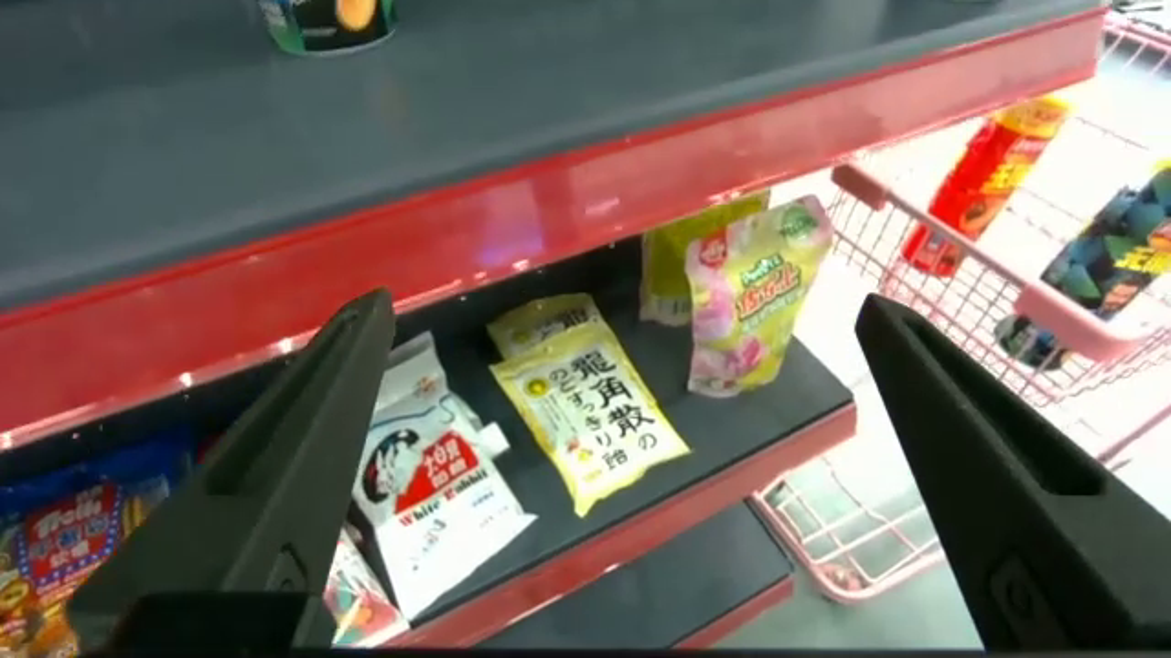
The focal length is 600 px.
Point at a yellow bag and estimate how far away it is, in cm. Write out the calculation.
Pixel: (571, 382)
Edge pixels: (539, 440), (641, 379)
Size in the image = √((641 − 539)² + (440 − 379)²) = 119 px
True size ≈ 13.1 cm
Depth = focal length × true size / size in the image = 600 × 13.1 / 119 = 66.1 cm
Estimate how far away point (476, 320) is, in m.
0.714
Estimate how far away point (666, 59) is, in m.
0.271
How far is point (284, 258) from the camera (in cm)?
20.1
